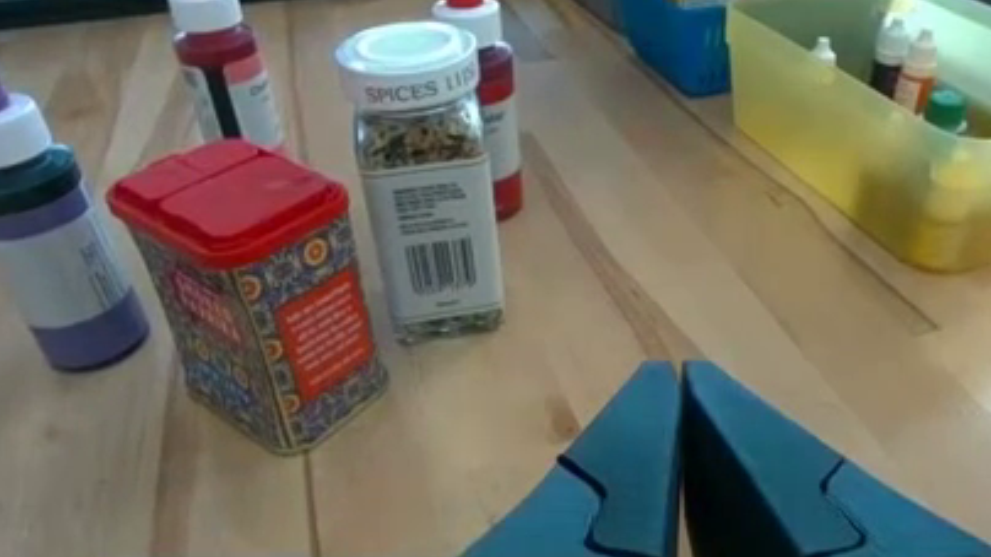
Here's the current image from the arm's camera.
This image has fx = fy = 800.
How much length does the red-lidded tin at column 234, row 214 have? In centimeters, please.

9.9 centimetres, roughly.

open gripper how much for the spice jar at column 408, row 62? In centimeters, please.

Just about 4.2 centimetres.

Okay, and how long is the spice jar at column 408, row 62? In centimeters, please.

It measures roughly 11.2 centimetres.

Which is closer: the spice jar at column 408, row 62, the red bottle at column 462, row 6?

I'd say the spice jar.

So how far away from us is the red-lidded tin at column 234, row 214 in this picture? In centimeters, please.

Its depth is about 22.2 centimetres.

